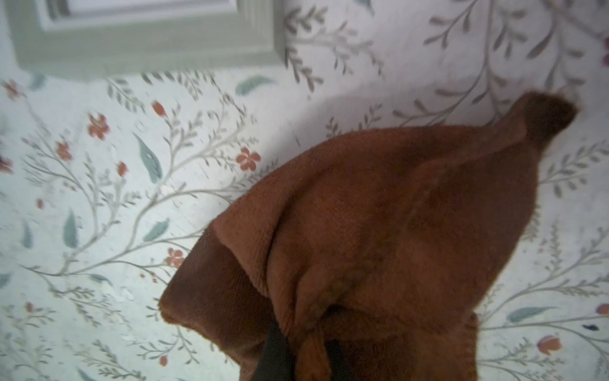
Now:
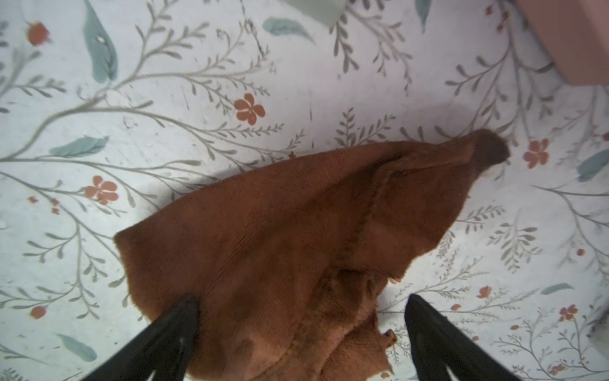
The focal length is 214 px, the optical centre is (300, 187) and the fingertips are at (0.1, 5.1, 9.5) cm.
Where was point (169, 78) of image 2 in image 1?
[190, 161]
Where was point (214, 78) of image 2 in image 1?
[217, 148]
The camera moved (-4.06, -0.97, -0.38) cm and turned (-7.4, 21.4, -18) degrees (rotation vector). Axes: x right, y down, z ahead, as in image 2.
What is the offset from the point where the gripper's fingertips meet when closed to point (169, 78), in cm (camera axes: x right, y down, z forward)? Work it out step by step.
In image 1: (190, 161)
Lens distortion: small
With the camera's turn undone = (190, 161) rotated by (7.4, -21.4, 18) degrees = (77, 57)
Shift in x = 77 - 169 = -92 px
Pixels from centre = 77 - 300 = -223 px
Depth = (focal length * move right - pixels from centre * move ahead) / shift = (214 * (-4.06) - (-223) * (-0.38)) / (-92) = (-868.84 - 84.74) / (-92) = -953.58 / (-92) = 10.4 cm
Right of the camera: about -6.4 cm
Down from the camera: about -4.9 cm
From the fingertips = (right, down, depth) - fingertips = (-6.4, -4.9, 10.4) - (0.1, 5.1, 9.5) = (-6.5, -10.0, 0.9) cm
Would closing now pinch that exact spot? no
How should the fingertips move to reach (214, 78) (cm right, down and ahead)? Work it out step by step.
In image 1: (217, 148)
Lens distortion: small
With the camera's turn undone = (217, 148) rotated by (7.4, -21.4, 18) degrees = (126, 58)
Shift in x = 126 - 214 = -88 px
Pixels from centre = 126 - 300 = -174 px
Depth = (focal length * move right - pixels from centre * move ahead) / shift = (214 * (-4.06) - (-174) * (-0.38)) / (-88) = (-868.84 - 66.12) / (-88) = -934.96 / (-88) = 10.6 cm
Right of the camera: about -4.3 cm
Down from the camera: about -5.0 cm
From the fingertips = (right, down, depth) - fingertips = (-4.3, -5.0, 10.6) - (0.1, 5.1, 9.5) = (-4.4, -10.1, 1.1) cm
Would closing now pinch that exact spot? no
